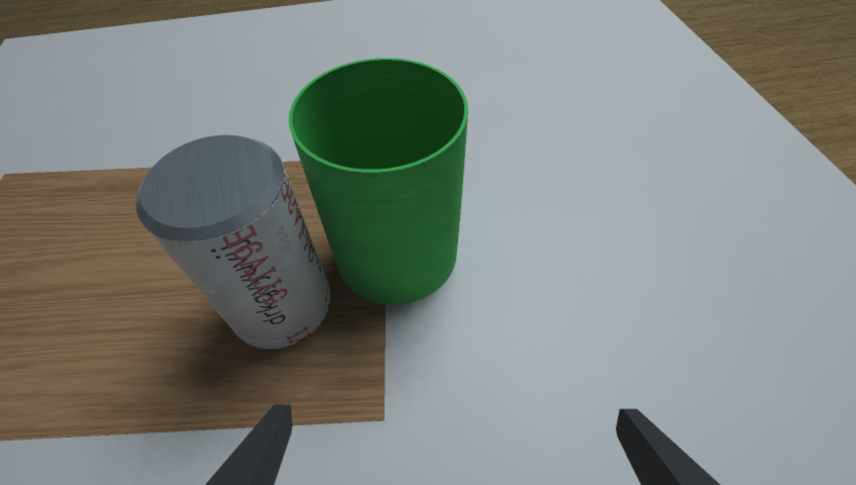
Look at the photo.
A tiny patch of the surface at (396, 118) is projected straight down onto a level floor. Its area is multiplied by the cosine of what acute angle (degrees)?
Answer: 90
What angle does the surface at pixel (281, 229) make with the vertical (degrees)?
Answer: 0
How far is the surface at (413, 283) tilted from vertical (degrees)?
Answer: 1
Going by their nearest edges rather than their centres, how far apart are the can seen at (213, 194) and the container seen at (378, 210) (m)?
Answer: 0.009
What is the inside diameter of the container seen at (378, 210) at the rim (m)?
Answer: 0.086
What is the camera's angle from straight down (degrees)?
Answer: 36
